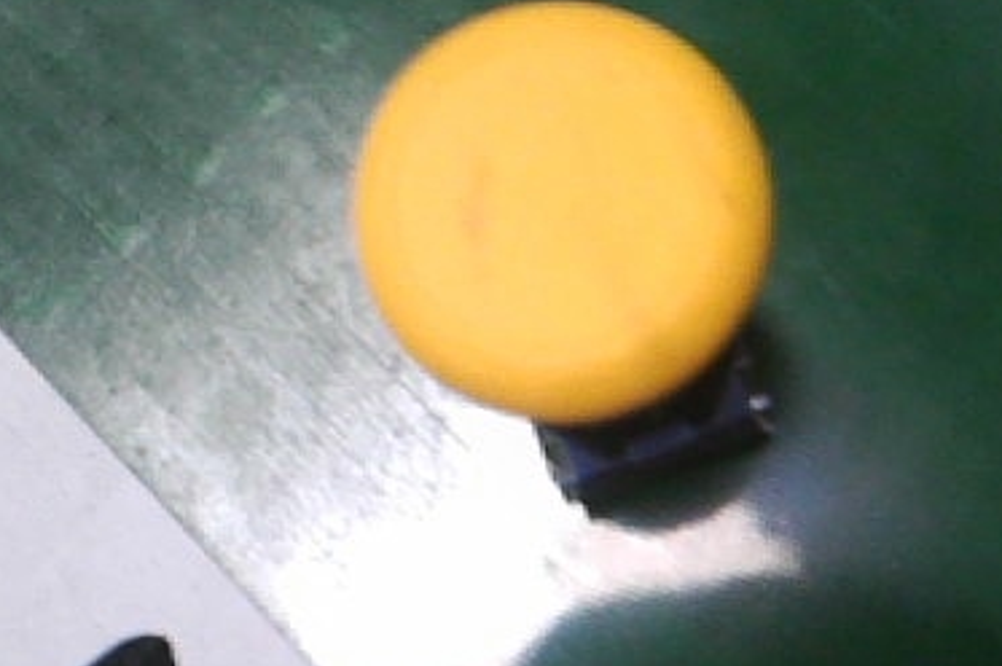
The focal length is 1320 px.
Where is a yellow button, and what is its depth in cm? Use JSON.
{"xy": [562, 178], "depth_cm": 9.0}
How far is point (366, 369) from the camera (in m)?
0.188
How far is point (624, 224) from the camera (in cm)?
8.9
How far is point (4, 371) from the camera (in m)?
0.269
